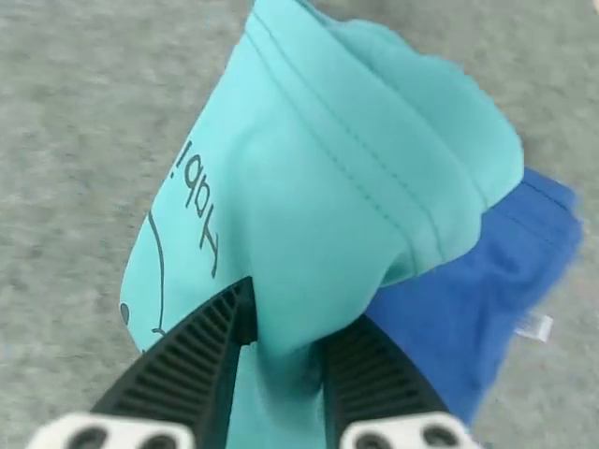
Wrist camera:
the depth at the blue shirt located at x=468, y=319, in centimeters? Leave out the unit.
23.1
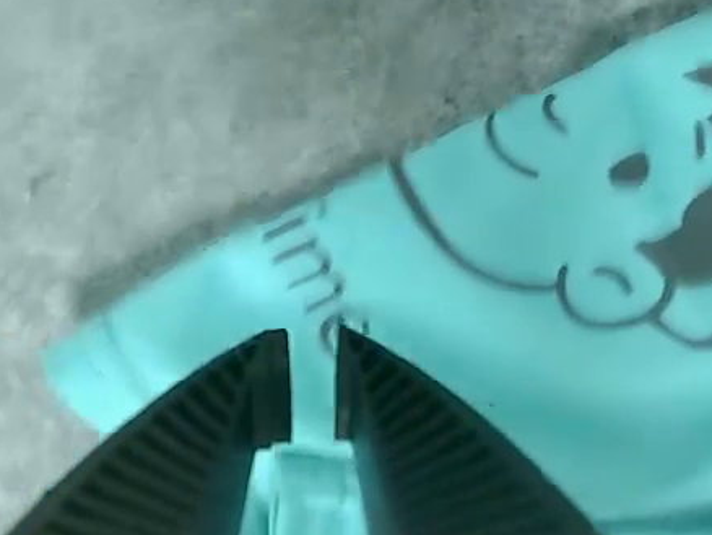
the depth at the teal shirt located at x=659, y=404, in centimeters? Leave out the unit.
19.3
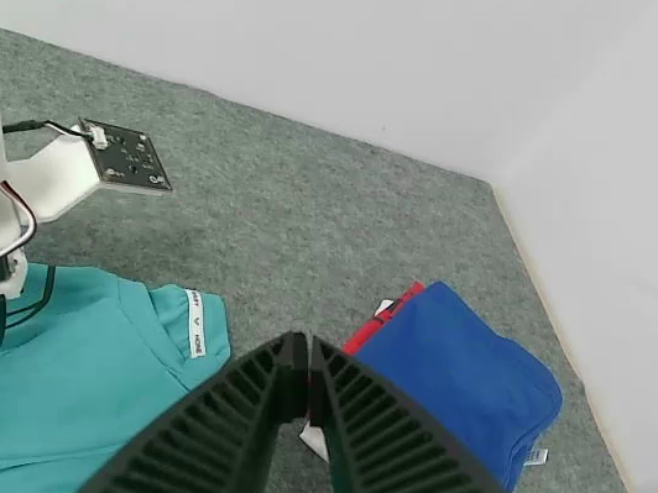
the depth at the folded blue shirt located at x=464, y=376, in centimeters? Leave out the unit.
41.7
